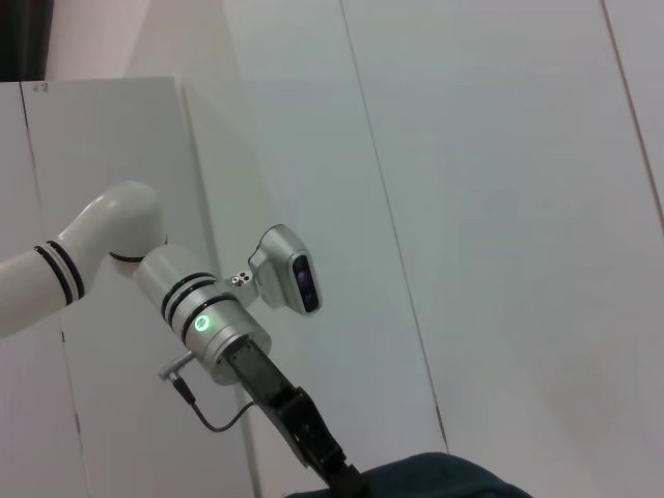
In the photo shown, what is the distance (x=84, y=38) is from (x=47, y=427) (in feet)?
5.28

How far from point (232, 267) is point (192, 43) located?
19.88 inches

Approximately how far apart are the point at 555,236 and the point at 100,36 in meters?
2.02

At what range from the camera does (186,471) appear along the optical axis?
1.47 m

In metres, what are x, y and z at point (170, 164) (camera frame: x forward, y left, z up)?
(1.532, 0.409, 0.211)

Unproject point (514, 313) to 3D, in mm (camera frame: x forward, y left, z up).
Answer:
(664, -184, -66)

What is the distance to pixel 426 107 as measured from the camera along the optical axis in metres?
0.73

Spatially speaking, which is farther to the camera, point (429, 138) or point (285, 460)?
point (285, 460)

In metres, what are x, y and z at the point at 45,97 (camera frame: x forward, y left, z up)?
(1.470, 0.681, 0.357)

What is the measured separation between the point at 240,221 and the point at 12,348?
578 mm

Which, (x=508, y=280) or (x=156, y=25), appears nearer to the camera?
(x=508, y=280)

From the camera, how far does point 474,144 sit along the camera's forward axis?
0.67m

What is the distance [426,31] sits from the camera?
2.317ft

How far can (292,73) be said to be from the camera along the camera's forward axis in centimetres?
100.7

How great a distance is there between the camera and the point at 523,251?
2.092ft

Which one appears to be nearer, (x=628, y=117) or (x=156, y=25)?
(x=628, y=117)

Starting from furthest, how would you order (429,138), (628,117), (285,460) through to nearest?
(285,460), (429,138), (628,117)

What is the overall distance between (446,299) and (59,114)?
1.12 metres

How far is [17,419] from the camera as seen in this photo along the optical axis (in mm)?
1369

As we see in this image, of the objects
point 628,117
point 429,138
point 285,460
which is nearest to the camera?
point 628,117

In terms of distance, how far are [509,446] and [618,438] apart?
143mm

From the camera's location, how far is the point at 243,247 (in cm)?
132.7

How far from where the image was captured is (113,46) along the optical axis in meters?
2.04
